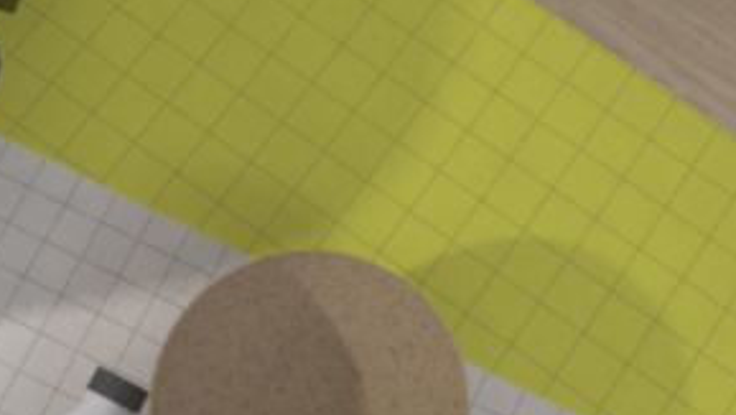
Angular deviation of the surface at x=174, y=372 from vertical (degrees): 26 degrees
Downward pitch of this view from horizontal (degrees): 75 degrees
